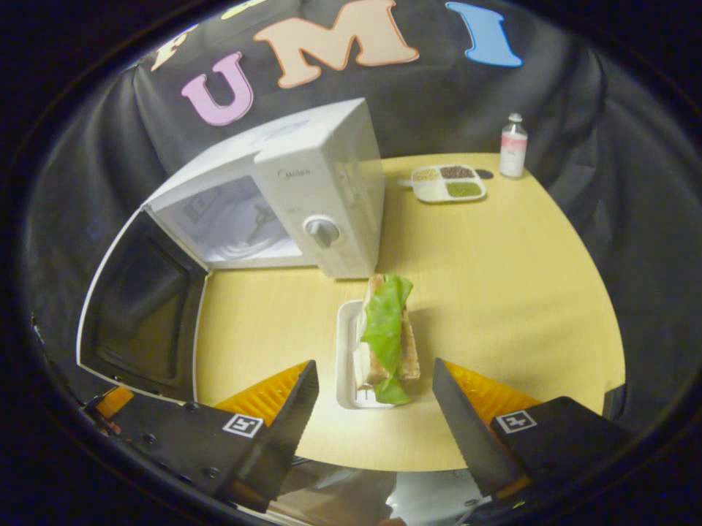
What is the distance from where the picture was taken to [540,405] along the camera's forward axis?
0.180 feet

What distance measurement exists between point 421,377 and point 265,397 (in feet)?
0.661

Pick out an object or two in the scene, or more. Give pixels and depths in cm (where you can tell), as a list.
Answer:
- microwave door (140,310)
- small bottle (513,146): 34.6 cm
- wooden table (505,292): 26.5 cm
- sandwich (388,329): 16.0 cm
- white tray (346,358): 25.2 cm

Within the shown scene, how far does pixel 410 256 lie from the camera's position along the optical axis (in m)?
0.357

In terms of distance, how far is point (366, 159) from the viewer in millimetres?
318

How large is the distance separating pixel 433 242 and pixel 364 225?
13.5 cm

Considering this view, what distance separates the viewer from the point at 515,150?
35.0cm

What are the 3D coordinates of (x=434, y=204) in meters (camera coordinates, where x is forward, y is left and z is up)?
(0.424, -0.162, 0.132)

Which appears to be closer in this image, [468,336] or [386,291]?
[386,291]

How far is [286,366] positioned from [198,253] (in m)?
0.356

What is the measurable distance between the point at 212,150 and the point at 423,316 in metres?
0.555

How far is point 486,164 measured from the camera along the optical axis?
1.564 feet

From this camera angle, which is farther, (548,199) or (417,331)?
(548,199)

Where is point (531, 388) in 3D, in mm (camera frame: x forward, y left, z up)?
(169, -204, -167)

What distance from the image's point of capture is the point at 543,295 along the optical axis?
0.779 feet

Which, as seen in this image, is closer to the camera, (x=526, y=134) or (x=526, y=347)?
(x=526, y=347)

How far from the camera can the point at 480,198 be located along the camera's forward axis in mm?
399

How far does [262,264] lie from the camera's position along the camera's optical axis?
1.415 feet
